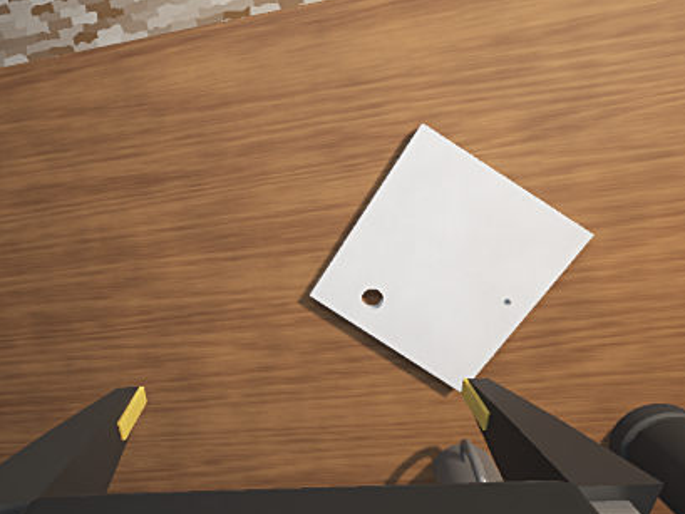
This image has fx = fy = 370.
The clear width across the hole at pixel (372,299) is 0.02 m.
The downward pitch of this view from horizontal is 82 degrees.
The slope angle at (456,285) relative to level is 0 degrees.
